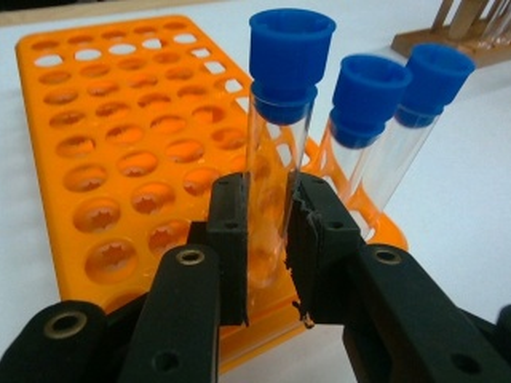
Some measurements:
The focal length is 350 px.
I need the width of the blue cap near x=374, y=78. roughly 12 mm
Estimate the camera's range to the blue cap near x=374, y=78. roughly 70 mm
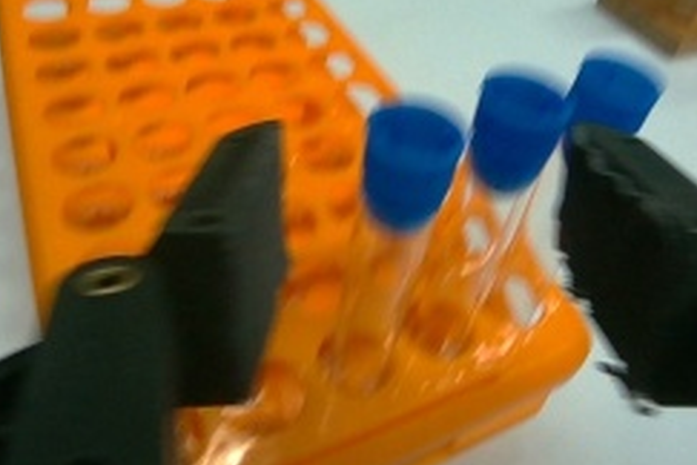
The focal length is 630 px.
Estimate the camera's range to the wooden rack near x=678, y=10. roughly 372 mm
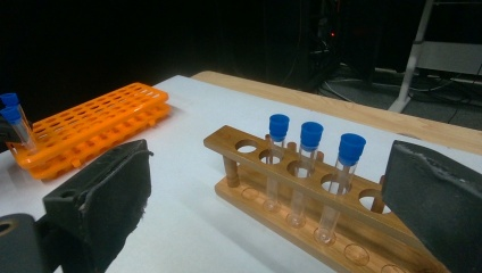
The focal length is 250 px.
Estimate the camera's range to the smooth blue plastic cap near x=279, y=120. roughly 201 mm
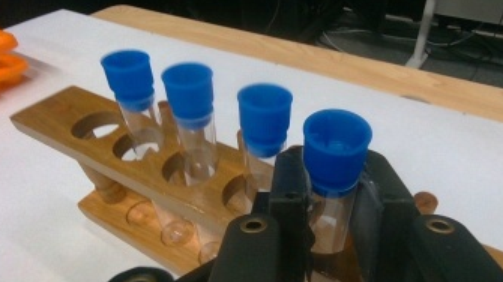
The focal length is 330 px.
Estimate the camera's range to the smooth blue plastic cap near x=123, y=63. roughly 119 mm
